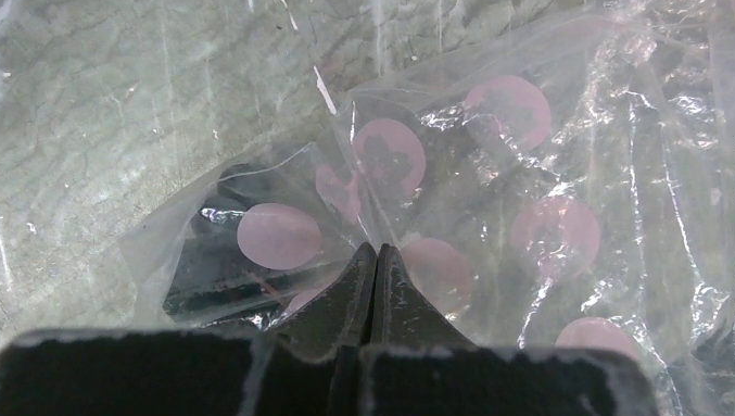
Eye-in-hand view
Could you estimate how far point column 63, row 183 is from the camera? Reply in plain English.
7.4 inches from the camera.
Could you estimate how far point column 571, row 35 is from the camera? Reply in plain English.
8.6 inches from the camera.
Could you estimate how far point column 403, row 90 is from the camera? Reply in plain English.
8.2 inches from the camera.
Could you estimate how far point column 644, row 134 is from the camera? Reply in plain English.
8.8 inches from the camera.
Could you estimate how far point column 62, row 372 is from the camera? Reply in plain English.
1.3 inches from the camera.
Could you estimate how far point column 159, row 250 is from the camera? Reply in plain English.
7.6 inches from the camera.
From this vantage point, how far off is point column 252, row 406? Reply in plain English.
1.4 inches.
